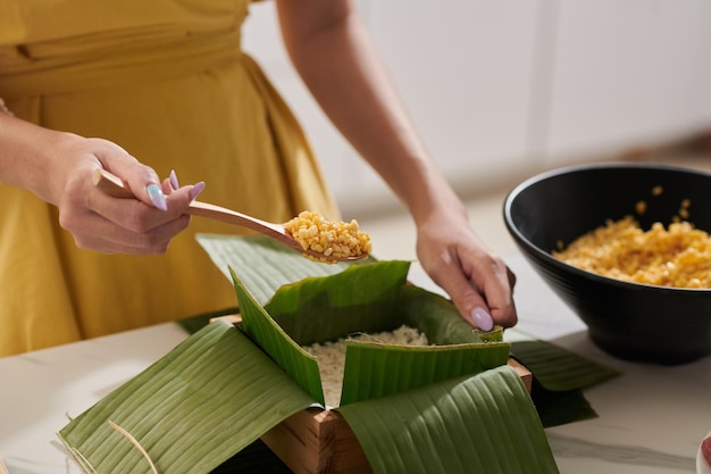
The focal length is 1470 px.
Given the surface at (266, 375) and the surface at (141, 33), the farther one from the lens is the surface at (141, 33).
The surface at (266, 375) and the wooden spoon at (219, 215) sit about 11.3 cm from each other.
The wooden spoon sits 98.7 cm from the camera.
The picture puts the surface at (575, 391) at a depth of 111.8 cm.
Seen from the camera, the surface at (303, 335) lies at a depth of 110.0 cm.
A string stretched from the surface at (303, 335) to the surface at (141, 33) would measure 31.8 cm.
